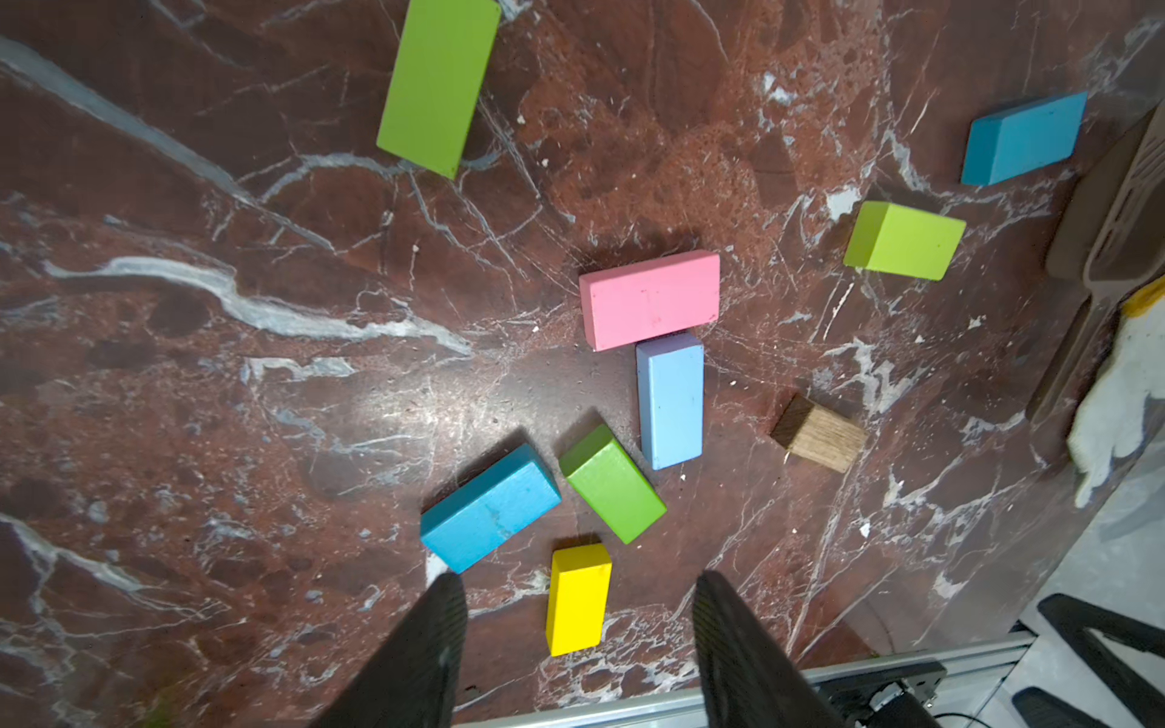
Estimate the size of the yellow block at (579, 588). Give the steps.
Physical size ≈ 6.2 cm
Edges: (574, 651), (583, 546)
Apparent size = √((583 − 574)² + (651 − 546)²) = 105 px
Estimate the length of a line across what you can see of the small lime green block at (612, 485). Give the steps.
Physical size ≈ 2.9 cm
Edges: (589, 505), (636, 467)
Apparent size = √((636 − 589)² + (505 − 467)²) = 60 px
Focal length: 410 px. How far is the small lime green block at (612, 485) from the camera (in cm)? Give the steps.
Depth = focal length × physical size ÷ apparent size = 410 × 2.9 ÷ 60 = 19.8 cm
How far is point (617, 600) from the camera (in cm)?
25.7
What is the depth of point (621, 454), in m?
0.198
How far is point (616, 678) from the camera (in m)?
0.287
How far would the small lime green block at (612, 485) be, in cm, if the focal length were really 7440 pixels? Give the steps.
Depth = focal length × physical size ÷ apparent size = 7440 × 2.9 ÷ 60 = 359.6 cm
